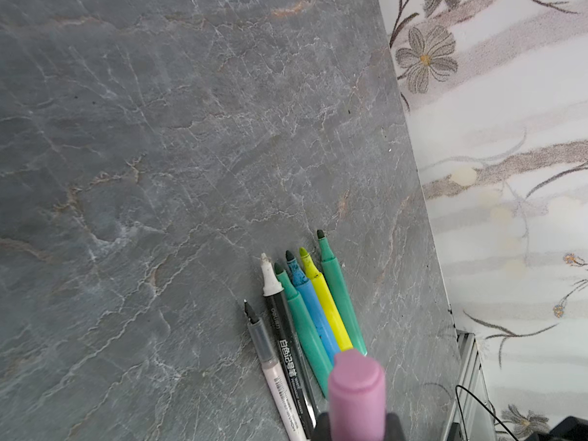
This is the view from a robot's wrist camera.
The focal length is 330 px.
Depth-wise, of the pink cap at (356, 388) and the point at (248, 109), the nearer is the pink cap at (356, 388).
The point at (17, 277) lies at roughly 153mm from the camera.
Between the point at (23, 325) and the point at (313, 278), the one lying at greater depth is the point at (313, 278).
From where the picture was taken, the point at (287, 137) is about 288mm away.
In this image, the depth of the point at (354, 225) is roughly 345mm.
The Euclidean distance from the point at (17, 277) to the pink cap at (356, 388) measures 149mm.
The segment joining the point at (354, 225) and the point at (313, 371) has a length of 148mm.
